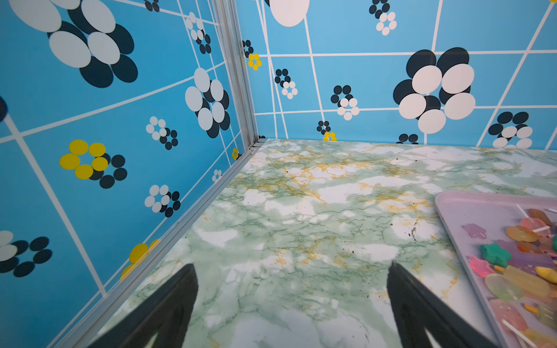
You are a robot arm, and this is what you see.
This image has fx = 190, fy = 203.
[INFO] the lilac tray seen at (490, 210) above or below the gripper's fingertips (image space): above
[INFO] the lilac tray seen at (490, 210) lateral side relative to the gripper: right
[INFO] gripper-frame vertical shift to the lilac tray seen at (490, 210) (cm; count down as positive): 9.2
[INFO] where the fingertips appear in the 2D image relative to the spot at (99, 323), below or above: above
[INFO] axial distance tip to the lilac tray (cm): 15.3
